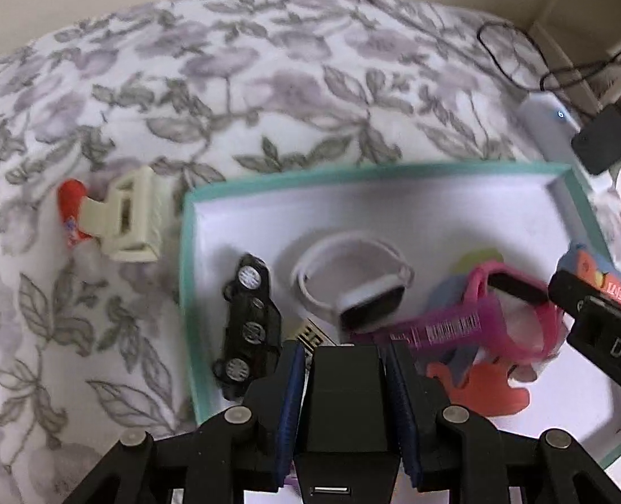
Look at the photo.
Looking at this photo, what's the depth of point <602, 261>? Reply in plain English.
Its depth is about 146 mm.
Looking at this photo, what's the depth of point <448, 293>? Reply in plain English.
Its depth is about 181 mm.
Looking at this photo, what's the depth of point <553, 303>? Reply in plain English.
Its depth is about 155 mm.
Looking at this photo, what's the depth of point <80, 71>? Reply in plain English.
Its depth is about 260 mm.
